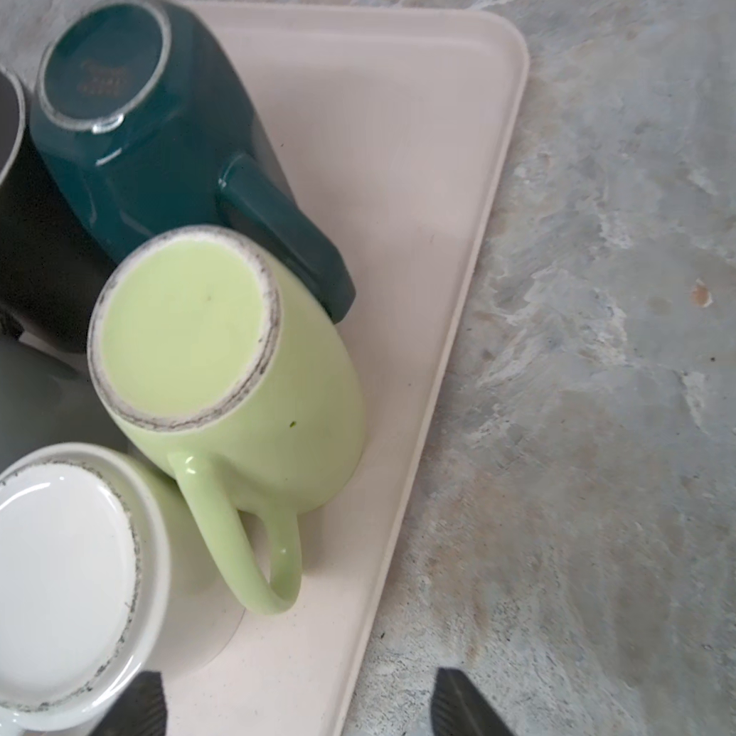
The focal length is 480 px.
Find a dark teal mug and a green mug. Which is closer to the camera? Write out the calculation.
Dark teal mug: pixel (146, 129), depth ≈ 15.5 cm
Green mug: pixel (222, 372), depth ≈ 13.2 cm
Comparison: 13.2 < 15.5
Answer: green mug
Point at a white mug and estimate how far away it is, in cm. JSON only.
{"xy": [89, 594], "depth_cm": 14.7}
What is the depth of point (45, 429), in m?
0.202
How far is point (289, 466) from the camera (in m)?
0.157
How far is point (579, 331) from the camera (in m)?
0.213
